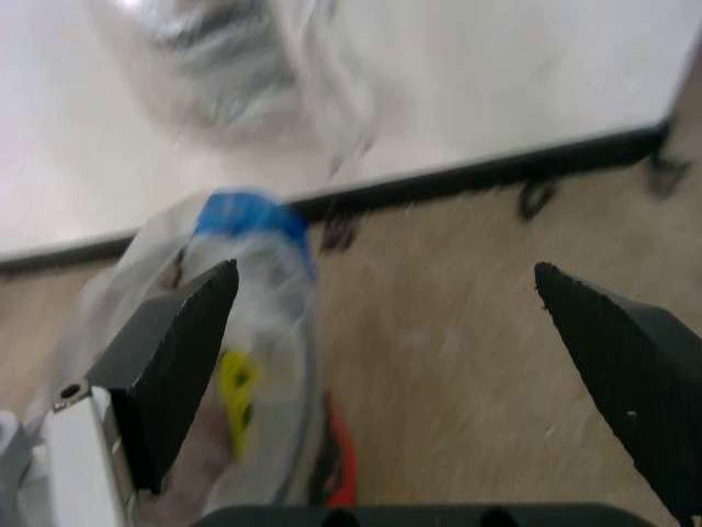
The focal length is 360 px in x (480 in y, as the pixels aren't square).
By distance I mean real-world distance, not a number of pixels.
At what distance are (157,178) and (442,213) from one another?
1.566 ft

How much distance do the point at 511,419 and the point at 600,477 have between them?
0.313 ft

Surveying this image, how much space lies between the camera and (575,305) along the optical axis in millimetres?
102

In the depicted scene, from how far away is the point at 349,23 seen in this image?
0.426 meters

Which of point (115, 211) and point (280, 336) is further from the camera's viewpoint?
point (115, 211)

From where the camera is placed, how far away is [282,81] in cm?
42.2

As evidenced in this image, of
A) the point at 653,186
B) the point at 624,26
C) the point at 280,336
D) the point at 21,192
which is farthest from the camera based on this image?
the point at 21,192

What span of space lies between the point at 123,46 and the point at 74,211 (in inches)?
14.55

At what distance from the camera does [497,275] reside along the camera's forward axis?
1.695ft

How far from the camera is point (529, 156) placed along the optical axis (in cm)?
53.9

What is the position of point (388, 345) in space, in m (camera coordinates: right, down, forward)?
(0.060, 0.085, 0.515)

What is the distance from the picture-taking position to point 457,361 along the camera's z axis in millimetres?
481

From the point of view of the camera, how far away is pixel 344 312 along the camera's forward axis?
558 mm

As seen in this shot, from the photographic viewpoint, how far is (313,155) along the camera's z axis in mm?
554

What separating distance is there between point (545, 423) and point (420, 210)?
0.970 ft

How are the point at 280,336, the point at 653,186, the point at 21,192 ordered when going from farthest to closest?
the point at 21,192 > the point at 653,186 > the point at 280,336

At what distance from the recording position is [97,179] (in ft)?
1.981

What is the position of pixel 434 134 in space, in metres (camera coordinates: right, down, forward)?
(0.128, -0.145, 0.522)

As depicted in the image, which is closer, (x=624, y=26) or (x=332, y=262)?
(x=624, y=26)

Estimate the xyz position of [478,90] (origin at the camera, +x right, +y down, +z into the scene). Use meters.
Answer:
(0.176, -0.176, 0.475)

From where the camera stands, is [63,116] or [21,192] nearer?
[63,116]

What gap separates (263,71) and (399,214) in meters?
0.284

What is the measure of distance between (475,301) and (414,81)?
24.3 cm
